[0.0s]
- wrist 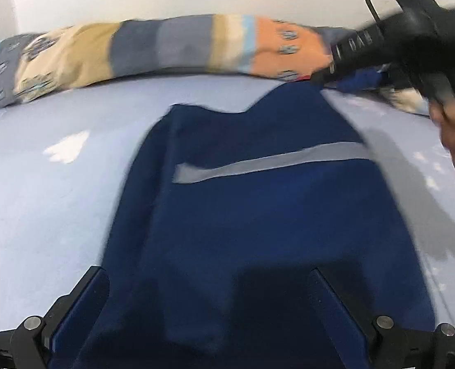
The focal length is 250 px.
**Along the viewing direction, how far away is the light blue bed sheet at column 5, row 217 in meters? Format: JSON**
{"estimate_m": 0.217}

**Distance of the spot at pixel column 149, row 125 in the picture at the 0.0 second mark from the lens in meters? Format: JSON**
{"estimate_m": 0.366}

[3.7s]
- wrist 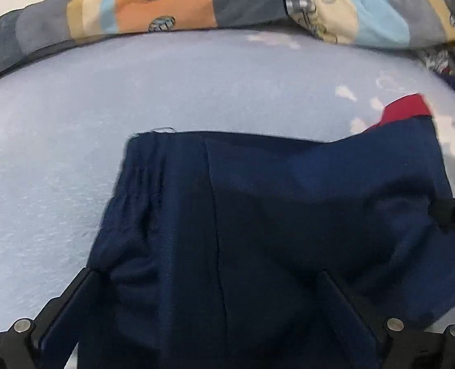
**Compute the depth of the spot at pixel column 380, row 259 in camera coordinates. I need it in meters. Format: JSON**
{"estimate_m": 0.111}

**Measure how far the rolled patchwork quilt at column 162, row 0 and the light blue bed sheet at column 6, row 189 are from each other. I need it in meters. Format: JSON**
{"estimate_m": 0.368}

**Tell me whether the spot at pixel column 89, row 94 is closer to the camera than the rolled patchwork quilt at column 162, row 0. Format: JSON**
{"estimate": true}

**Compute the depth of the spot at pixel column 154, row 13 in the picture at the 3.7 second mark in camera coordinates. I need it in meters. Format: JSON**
{"estimate_m": 0.345}

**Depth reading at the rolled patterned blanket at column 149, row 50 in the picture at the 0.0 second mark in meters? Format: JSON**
{"estimate_m": 0.458}

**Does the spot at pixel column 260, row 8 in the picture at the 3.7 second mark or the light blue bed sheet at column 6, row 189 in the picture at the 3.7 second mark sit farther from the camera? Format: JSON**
{"estimate": "spot at pixel column 260, row 8 in the picture at the 3.7 second mark"}

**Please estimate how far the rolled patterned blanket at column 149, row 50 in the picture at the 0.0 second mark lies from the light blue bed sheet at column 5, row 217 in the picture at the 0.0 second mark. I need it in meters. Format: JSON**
{"estimate_m": 0.414}

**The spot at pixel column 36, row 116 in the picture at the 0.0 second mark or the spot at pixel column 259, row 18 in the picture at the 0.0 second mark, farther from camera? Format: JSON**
{"estimate": "spot at pixel column 259, row 18 in the picture at the 0.0 second mark"}

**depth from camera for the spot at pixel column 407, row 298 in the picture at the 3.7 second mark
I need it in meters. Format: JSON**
{"estimate_m": 0.096}

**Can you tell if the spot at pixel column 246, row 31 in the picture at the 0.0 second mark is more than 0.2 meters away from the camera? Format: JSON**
{"estimate": true}

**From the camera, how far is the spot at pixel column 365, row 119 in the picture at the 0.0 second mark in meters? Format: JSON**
{"estimate_m": 0.438}

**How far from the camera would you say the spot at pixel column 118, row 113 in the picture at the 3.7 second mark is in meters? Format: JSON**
{"estimate_m": 0.218}

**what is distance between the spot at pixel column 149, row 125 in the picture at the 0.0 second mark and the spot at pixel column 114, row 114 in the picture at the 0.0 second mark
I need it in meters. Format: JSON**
{"estimate_m": 0.088}

